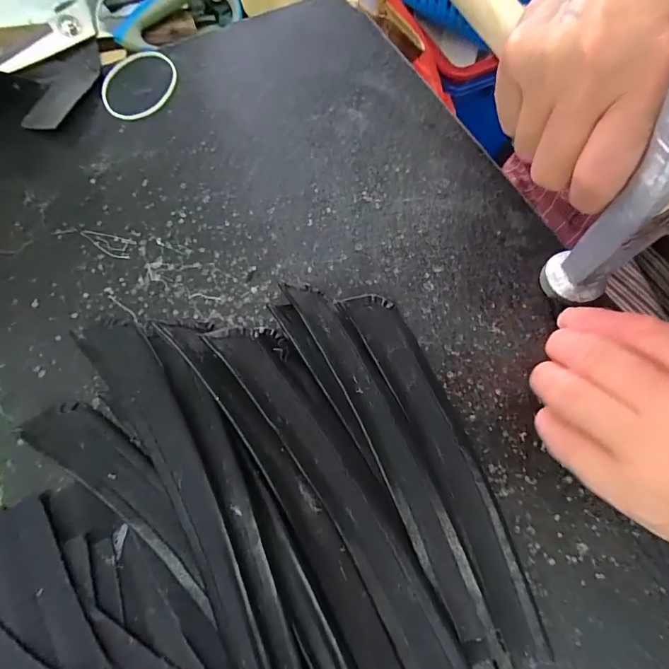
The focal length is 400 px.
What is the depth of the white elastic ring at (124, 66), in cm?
25.6
